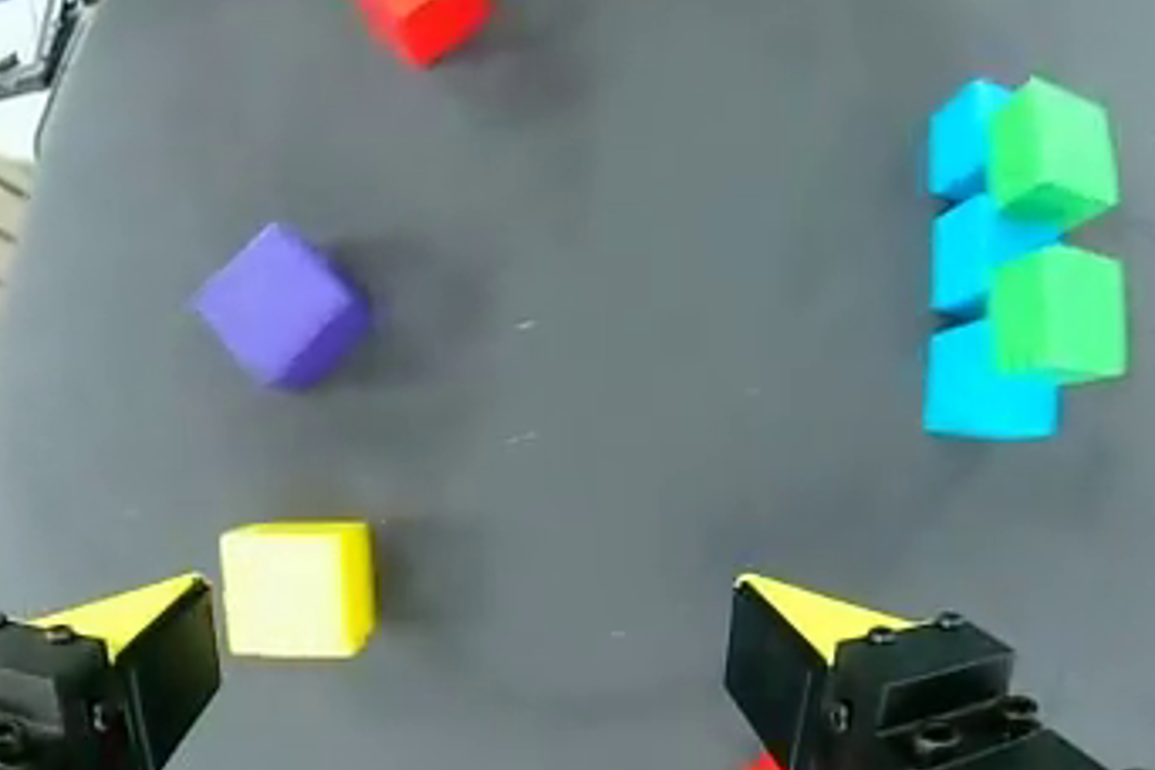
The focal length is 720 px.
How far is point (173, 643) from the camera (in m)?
0.089
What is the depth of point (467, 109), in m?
0.204
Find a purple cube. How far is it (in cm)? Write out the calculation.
Location: (285, 312)
Opposite edges: (237, 358), (330, 265)
Size in the image = sqrt((330 - 237)^2 + (358 - 265)^2) = 132 px
Physical size ≈ 3.2 cm
Depth = focal length * physical size / size in the image = 720 * 3.2 / 132 = 17.5 cm
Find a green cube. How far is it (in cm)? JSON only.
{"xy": [1058, 309], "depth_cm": 13.3}
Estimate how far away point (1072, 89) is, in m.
0.201
